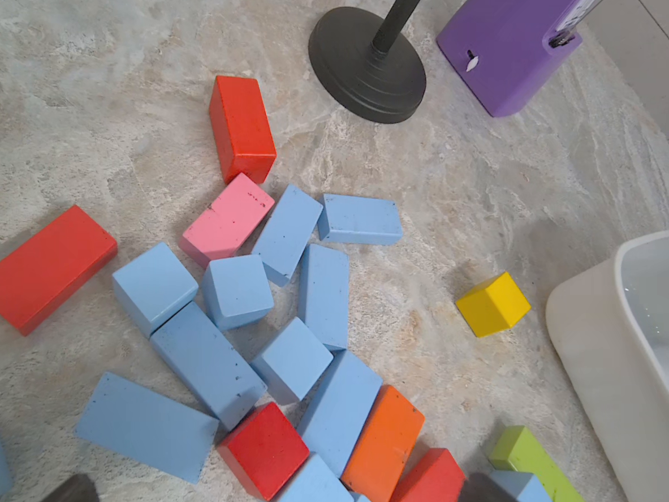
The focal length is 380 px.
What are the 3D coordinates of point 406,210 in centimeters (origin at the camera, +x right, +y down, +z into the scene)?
(5.3, -2.8, 30.6)

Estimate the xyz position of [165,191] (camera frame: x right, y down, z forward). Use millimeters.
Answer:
(-103, -34, 220)

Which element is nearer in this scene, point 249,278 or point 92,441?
point 92,441

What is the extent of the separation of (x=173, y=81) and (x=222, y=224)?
11.4 centimetres

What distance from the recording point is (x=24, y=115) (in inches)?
7.74

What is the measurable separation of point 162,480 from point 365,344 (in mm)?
133

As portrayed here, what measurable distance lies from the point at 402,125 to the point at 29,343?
308 mm

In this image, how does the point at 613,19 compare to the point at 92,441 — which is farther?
the point at 613,19

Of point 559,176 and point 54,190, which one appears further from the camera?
point 559,176

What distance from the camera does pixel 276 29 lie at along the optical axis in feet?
1.06

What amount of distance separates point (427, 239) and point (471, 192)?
76 mm

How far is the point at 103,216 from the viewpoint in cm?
19.6

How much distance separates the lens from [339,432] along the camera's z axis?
0.646 feet

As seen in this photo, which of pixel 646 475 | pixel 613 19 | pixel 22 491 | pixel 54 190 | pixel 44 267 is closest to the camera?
pixel 22 491

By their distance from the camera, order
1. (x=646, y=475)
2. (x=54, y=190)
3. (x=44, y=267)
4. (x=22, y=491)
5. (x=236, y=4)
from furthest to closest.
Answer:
(x=236, y=4), (x=646, y=475), (x=54, y=190), (x=44, y=267), (x=22, y=491)

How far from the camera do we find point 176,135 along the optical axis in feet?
0.78

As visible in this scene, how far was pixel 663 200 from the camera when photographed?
0.50 m

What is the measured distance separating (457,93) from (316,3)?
0.16 metres

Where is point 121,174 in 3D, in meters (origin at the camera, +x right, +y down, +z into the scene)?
(-0.126, -0.042, 0.211)

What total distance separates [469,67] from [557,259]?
188mm

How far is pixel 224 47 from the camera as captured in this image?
287 mm

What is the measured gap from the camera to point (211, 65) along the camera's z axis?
0.901 feet

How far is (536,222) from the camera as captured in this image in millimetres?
376
